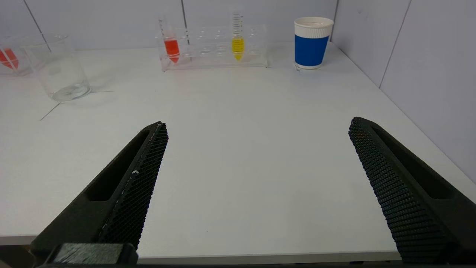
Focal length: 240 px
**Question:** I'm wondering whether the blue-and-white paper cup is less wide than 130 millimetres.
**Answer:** Yes

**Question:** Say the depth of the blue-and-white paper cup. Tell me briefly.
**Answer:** Estimated at 457 millimetres.

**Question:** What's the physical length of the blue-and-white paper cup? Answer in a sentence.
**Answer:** It's 107 millimetres long.

